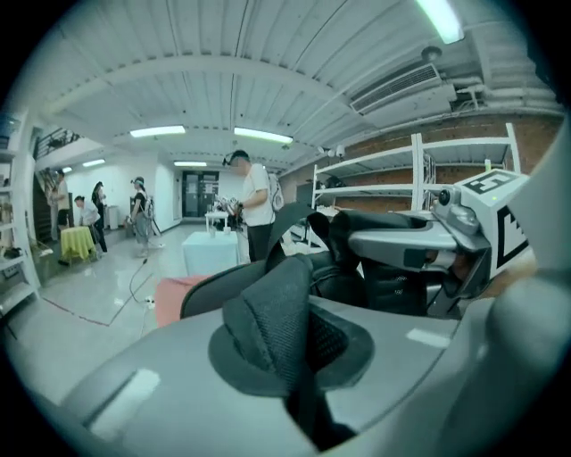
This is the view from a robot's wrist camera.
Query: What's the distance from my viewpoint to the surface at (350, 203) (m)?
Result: 2.618
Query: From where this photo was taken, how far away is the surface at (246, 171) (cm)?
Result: 135.1
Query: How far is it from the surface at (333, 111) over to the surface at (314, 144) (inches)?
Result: 59.4
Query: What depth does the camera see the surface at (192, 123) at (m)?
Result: 2.226
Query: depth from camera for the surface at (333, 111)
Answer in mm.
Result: 1899
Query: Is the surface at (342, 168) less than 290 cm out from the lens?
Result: yes
